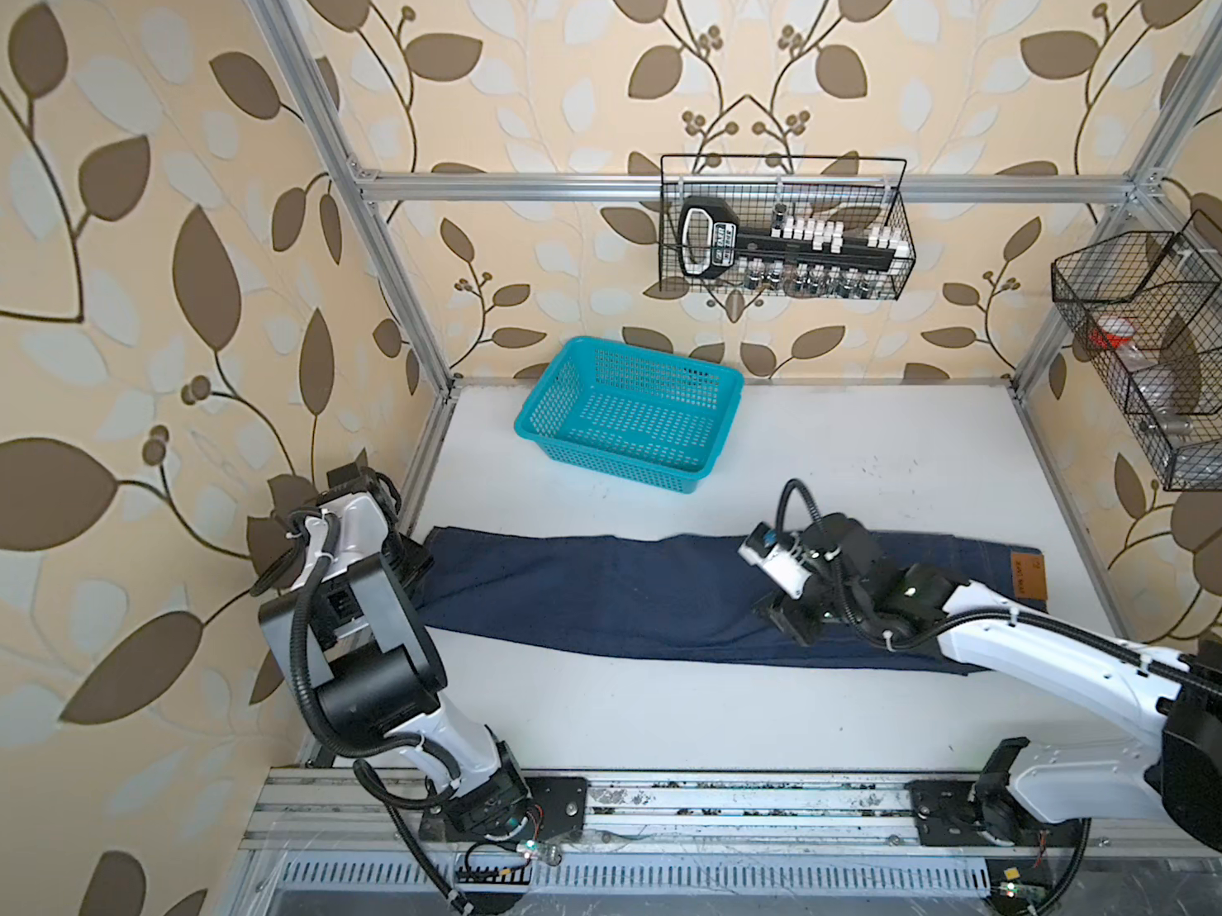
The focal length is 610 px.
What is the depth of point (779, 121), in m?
0.876
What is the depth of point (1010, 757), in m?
0.665
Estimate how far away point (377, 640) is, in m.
0.472
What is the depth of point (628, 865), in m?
0.722
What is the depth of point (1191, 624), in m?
0.856
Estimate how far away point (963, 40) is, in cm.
79.4
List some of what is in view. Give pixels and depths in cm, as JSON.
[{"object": "black socket tool set", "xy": [785, 256], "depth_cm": 86.0}, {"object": "red capped clear container", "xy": [1115, 332], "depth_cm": 82.4}]
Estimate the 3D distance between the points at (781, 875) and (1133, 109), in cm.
111.9
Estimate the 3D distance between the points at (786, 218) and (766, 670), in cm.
62.7
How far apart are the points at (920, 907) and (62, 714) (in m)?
0.875
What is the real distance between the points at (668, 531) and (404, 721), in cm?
54.3
